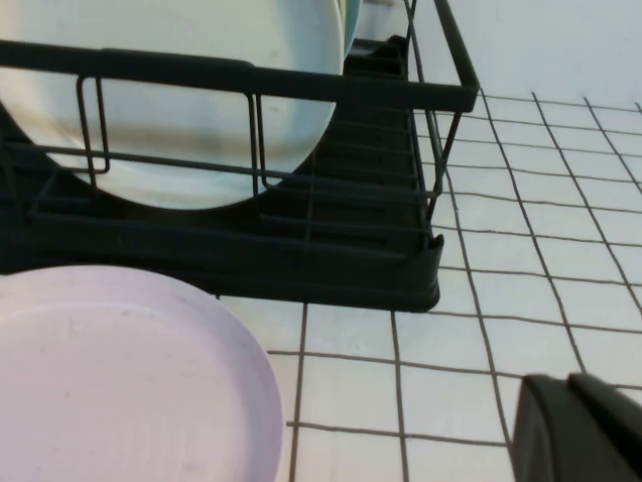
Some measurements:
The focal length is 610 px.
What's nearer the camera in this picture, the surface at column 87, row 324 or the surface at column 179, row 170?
surface at column 87, row 324
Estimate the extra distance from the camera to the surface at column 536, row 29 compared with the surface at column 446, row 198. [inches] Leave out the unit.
4.7
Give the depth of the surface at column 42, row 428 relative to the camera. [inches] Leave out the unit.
9.9
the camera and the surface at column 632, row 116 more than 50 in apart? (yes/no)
no
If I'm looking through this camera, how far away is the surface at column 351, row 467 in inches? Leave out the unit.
10.1
